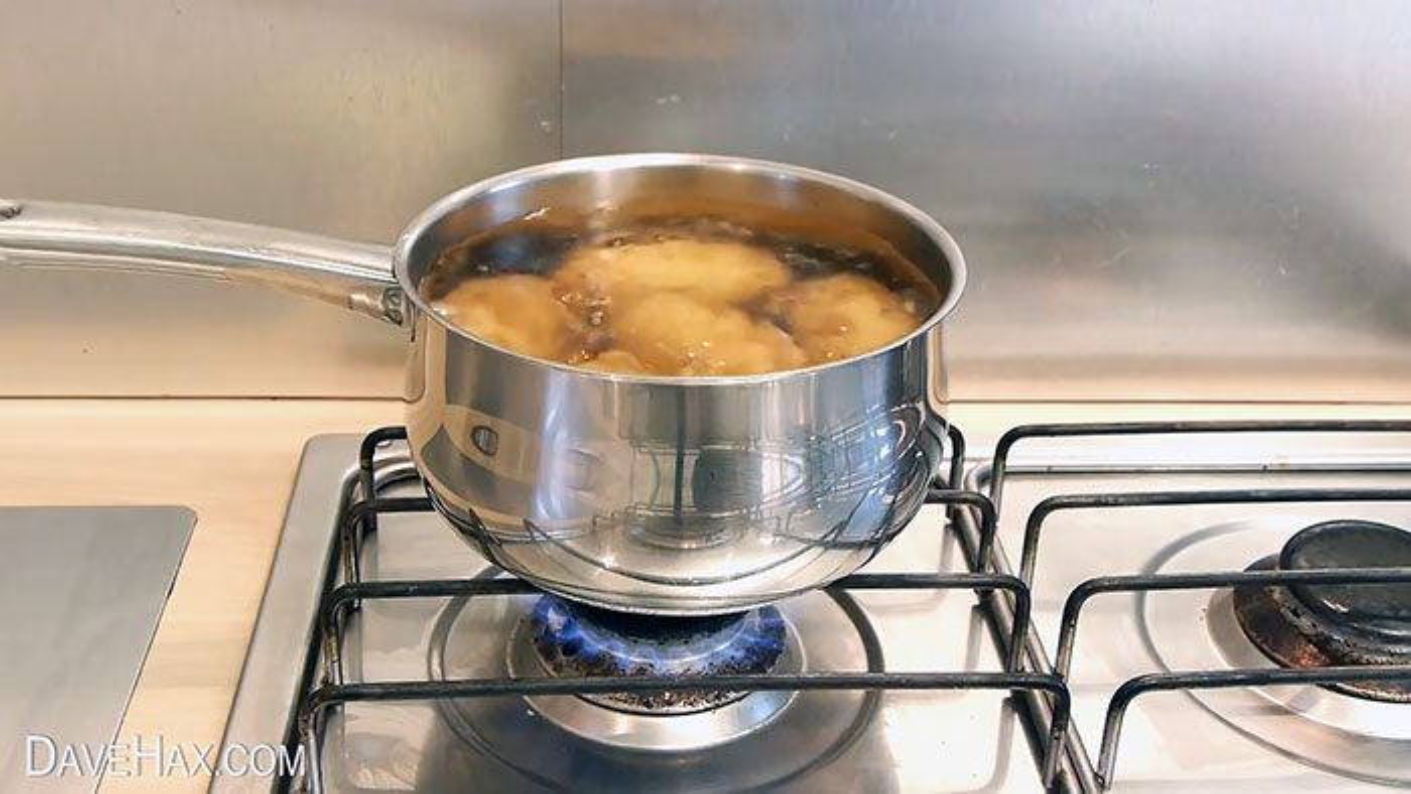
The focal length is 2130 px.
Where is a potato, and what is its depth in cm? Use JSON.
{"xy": [670, 273], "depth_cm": 72.0}
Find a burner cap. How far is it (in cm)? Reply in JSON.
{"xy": [654, 649], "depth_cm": 70.5}
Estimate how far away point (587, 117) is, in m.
0.822
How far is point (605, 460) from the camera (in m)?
0.615
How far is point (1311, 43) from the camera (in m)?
0.831
